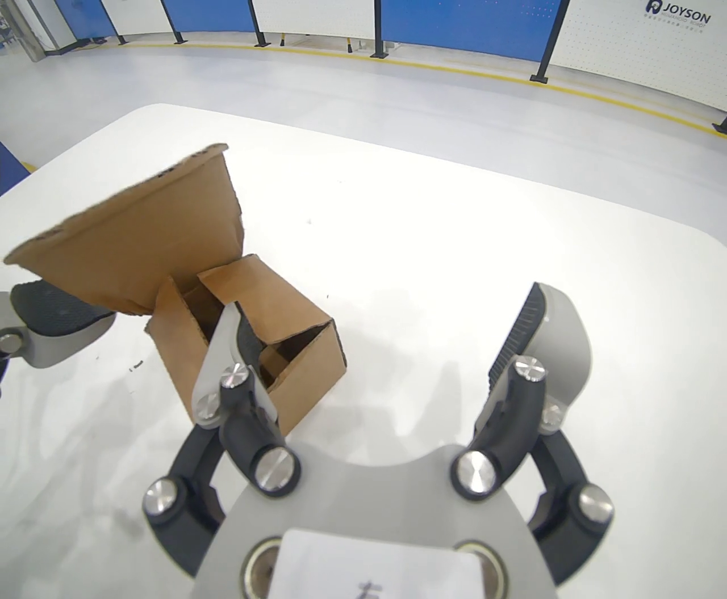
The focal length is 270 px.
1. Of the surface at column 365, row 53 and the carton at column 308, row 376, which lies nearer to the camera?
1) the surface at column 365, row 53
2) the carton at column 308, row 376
2
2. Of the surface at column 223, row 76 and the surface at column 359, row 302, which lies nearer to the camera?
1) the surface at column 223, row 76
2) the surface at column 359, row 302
2
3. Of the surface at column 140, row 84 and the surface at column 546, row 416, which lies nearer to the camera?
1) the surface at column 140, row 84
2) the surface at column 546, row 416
2
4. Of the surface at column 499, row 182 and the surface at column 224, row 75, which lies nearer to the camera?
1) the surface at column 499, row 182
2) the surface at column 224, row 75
1
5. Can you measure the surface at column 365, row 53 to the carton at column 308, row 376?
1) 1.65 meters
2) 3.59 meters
2
